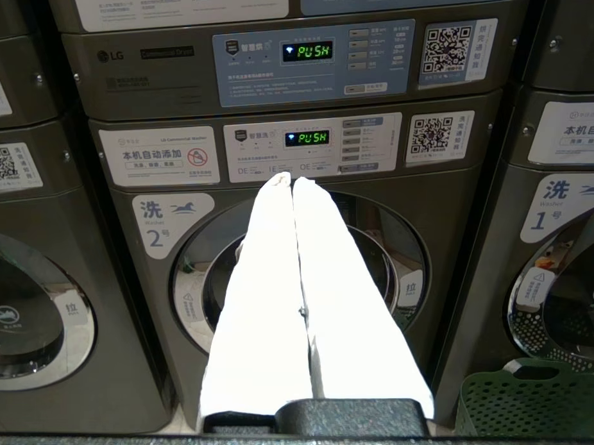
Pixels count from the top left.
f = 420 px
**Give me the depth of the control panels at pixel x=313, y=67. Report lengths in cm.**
61.2 centimeters.

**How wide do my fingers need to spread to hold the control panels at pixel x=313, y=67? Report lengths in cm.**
10.3 centimeters.

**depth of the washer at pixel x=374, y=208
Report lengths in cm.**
77.1 centimeters.

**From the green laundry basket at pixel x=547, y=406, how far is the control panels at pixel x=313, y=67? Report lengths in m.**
1.048 meters.

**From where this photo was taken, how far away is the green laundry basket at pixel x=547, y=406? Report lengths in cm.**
104.9 centimeters.

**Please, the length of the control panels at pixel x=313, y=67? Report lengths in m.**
0.282 meters.

